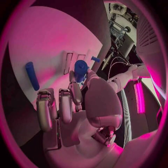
the spot at pixel 44,60 z distance from camera = 7 centimetres.
the spot at pixel 64,58 z distance from camera = 11 centimetres.
the spot at pixel 70,33 z distance from camera = 8 centimetres.
the spot at pixel 93,47 z distance from camera = 20 centimetres.
